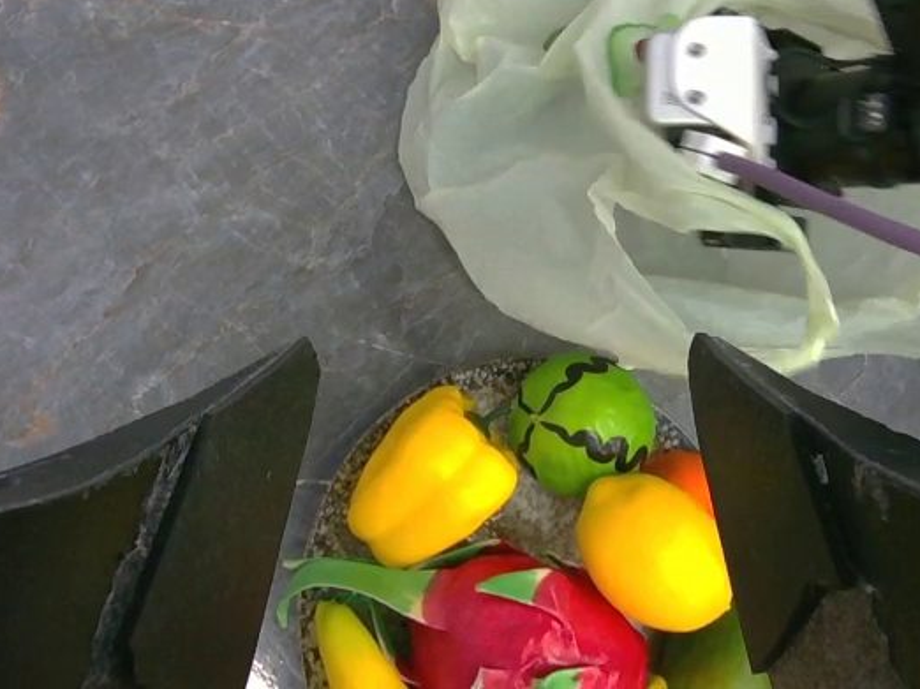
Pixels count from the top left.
Reading the scene right to left like a line of text, which comes first, the dragon fruit at (501, 619) or the yellow fruit at (649, 547)?
Answer: The yellow fruit
Scanning the image column by column from left to right, which do you reach first, the orange at (681, 467) or the dragon fruit at (501, 619)?
Answer: The dragon fruit
Suppose the photo is turned upside down. Does the dragon fruit at (501, 619) end up nearer the top than the green round fruit at (582, 416)?
Answer: Yes
Counting pixel columns from the left edge, does the yellow fruit at (649, 547) come after the middle column?
Answer: Yes
